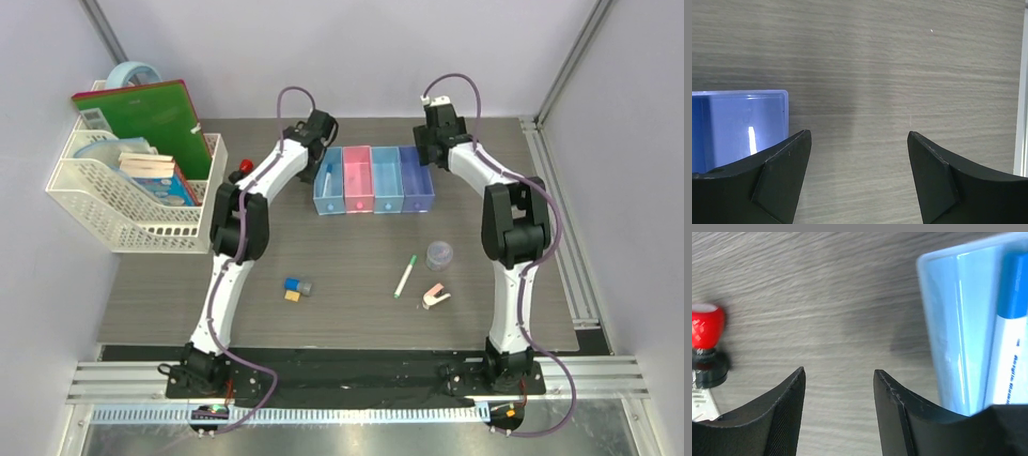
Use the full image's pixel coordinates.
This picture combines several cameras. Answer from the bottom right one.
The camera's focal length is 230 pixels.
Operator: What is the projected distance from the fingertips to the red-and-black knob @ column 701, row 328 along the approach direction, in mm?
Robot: 57 millimetres forward.
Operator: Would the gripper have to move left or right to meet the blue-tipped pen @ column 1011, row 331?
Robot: The answer is right.
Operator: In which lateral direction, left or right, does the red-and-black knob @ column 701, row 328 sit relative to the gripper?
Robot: Left.
